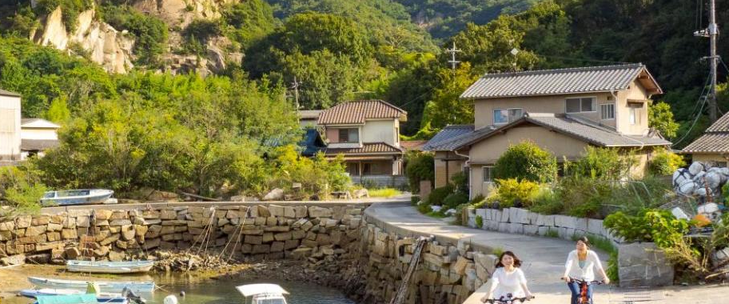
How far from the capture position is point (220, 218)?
129 feet

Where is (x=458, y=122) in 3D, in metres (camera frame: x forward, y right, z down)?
(53.32, 5.01, -1.59)

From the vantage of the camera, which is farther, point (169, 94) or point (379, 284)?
point (169, 94)

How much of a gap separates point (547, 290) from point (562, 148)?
1710cm

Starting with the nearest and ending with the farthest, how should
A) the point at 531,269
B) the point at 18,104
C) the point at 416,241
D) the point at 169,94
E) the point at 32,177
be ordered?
1. the point at 531,269
2. the point at 416,241
3. the point at 32,177
4. the point at 18,104
5. the point at 169,94

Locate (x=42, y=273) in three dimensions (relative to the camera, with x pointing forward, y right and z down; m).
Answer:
(33.51, -11.97, 4.53)

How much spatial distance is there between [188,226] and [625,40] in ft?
127

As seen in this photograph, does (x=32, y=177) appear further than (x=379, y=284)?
Yes

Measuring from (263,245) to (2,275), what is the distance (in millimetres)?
10894

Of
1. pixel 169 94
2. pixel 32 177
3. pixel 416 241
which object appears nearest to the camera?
pixel 416 241

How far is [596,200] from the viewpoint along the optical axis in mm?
24545

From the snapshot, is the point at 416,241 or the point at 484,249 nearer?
the point at 484,249

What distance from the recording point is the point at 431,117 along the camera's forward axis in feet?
190

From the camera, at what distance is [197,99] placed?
52.6 meters

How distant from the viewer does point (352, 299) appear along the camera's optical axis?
98.1 ft

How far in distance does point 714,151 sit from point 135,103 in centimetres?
2951

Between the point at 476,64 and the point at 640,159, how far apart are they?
33265 millimetres

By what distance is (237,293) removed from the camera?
101 ft

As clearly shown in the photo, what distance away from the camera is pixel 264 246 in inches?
1516

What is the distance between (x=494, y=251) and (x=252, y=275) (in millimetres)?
15095

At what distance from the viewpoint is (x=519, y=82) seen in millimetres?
41486

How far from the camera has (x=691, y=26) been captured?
2441 inches

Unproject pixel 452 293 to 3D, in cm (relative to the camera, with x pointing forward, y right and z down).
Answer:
(2249, 200, 331)
